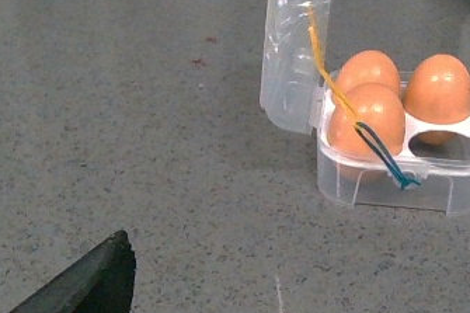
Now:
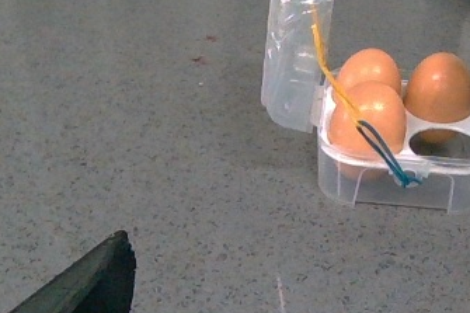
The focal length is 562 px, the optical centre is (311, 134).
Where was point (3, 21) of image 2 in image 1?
[4, 23]
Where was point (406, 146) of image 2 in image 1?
[405, 148]
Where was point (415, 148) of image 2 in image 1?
[415, 149]
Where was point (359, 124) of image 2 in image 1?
[358, 125]
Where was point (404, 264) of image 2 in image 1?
[403, 265]
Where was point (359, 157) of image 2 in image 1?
[358, 159]
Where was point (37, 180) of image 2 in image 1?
[37, 181]
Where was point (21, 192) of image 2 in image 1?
[22, 194]
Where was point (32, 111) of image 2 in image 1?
[33, 113]
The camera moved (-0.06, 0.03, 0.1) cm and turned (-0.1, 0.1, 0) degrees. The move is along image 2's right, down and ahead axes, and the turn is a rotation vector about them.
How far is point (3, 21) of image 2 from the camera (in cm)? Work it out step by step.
Same point in image 1: (4, 23)
Lens distortion: small
Corrected for the turn = (4, 23) rotated by (0.1, -0.1, 0) degrees = (3, 22)
Parallax in y = 22 − 21 = 1 px, too small to triangulate
Depth ≈ 51.3 cm
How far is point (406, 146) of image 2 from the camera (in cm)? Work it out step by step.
Same point in image 1: (405, 148)
Lens distortion: small
Corrected for the turn = (405, 148) rotated by (0.1, -0.1, 0) degrees = (404, 147)
Parallax in x = 404 − 406 = -2 px, too small to triangulate
Depth ≈ 30.1 cm
